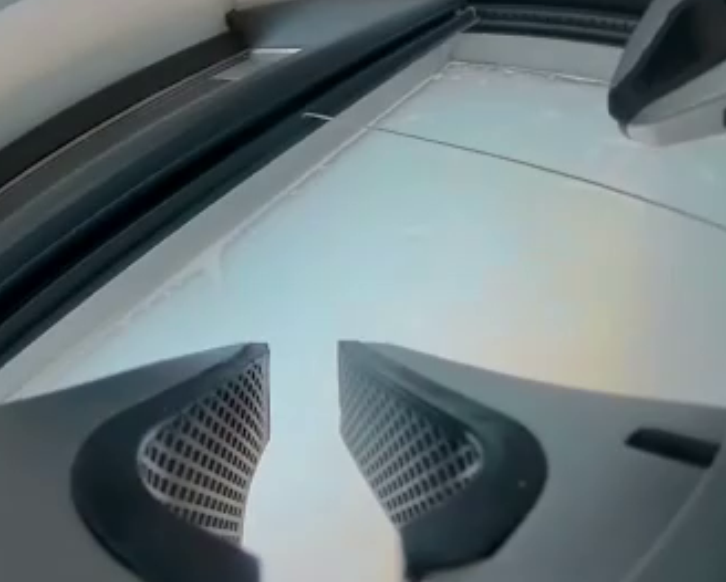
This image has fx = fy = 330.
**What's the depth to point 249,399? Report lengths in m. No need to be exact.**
Looks like 0.11 meters.

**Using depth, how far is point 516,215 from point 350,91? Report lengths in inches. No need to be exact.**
Close to 7 inches.

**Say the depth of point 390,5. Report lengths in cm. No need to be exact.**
The depth is 45 centimeters.

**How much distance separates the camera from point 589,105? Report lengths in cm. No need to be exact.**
32 centimeters or so.

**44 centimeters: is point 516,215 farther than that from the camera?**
no

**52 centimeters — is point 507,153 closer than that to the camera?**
yes

